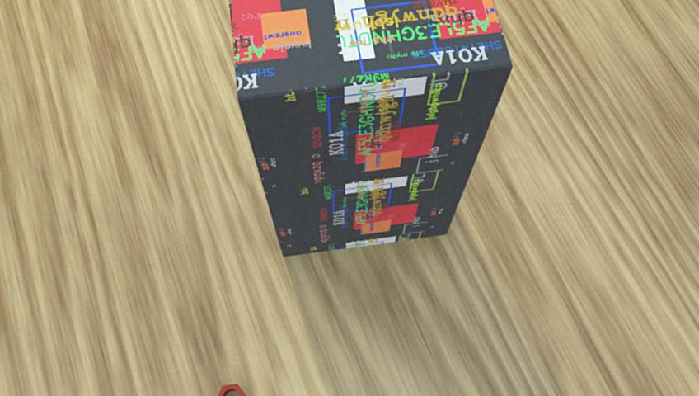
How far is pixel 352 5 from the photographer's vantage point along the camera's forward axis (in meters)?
0.23

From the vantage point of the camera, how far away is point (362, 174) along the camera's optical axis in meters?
0.28

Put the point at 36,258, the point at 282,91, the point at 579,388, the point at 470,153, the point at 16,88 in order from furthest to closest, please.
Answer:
the point at 16,88, the point at 36,258, the point at 579,388, the point at 470,153, the point at 282,91

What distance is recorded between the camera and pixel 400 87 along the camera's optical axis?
0.23m

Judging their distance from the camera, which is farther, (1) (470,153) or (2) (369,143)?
(1) (470,153)

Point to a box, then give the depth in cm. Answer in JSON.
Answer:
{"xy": [366, 112], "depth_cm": 23.7}

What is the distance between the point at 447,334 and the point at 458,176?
3.84 inches

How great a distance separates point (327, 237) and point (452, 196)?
2.78 inches

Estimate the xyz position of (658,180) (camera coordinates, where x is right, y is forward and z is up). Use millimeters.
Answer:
(182, 389, 10)

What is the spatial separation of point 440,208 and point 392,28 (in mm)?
128

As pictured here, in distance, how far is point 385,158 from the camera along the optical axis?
27.4cm

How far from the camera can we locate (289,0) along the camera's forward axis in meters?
0.23

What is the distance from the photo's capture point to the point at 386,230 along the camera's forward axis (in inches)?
13.93

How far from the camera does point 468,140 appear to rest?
27.0 cm

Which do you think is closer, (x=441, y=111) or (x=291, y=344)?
(x=441, y=111)

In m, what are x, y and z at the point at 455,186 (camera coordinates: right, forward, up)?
(0.050, 0.312, 0.005)

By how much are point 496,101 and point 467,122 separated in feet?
0.05

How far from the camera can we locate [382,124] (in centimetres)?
24.7
